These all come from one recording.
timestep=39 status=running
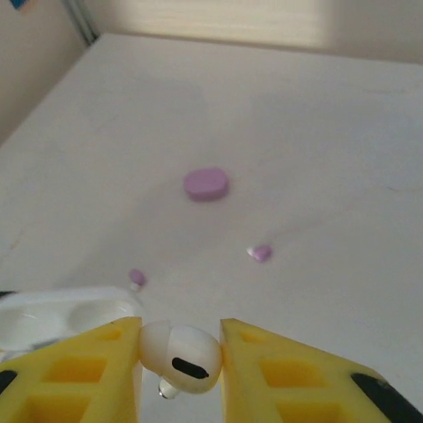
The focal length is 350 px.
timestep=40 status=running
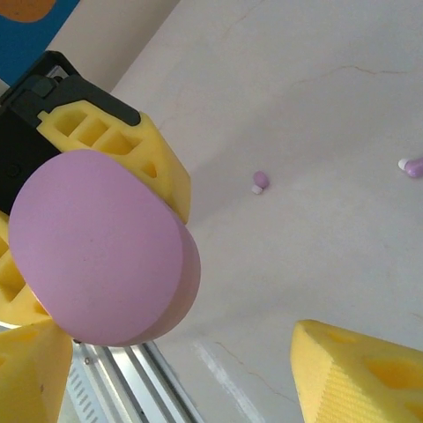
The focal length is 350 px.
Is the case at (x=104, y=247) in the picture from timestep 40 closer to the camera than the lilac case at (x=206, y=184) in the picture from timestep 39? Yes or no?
yes
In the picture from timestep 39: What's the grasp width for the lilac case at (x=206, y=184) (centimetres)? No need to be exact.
approximately 6 cm
